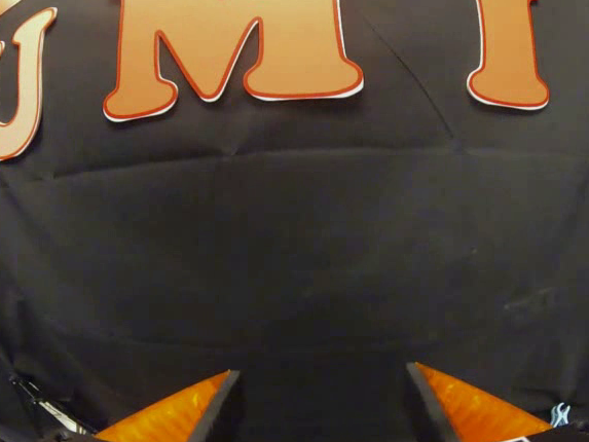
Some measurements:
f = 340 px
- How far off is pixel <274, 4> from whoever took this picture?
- Depth: 36.8 cm.
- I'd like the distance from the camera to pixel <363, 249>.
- It's 48.3 cm away.
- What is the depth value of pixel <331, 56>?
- About 39.0 cm.
